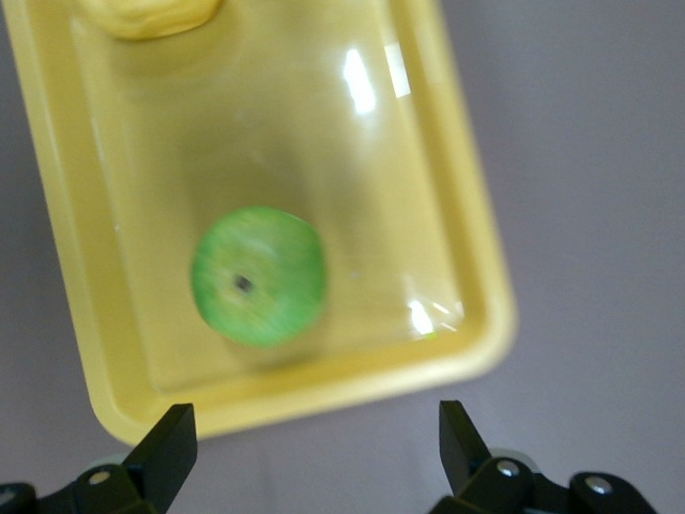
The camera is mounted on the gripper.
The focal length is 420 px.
Length of the straight line joining the point at (355, 28) and the apple at (259, 276)? Round it. Reply in plain English.
=> Roughly 19 cm.
Tell me: the apple at (259, 276) or the potato at (150, 16), which is nearer the camera? Reply in plain English.
=> The nearer one is the apple.
Estimate the distance from the camera to the point at (78, 229). Round it. Reply in plain English.
=> Roughly 26 cm from the viewpoint.
How far away from the viewer does the point at (658, 171) sit? Round it. Reply in plain English.
=> It's about 27 cm away.
How far from the camera would you say the point at (188, 416) is? Round it. Reply in plain English.
=> The point at (188, 416) sits about 14 cm away.
What's the distance to the point at (330, 488) from the camera position? Round it. Reply in plain English.
=> 27 cm from the camera.
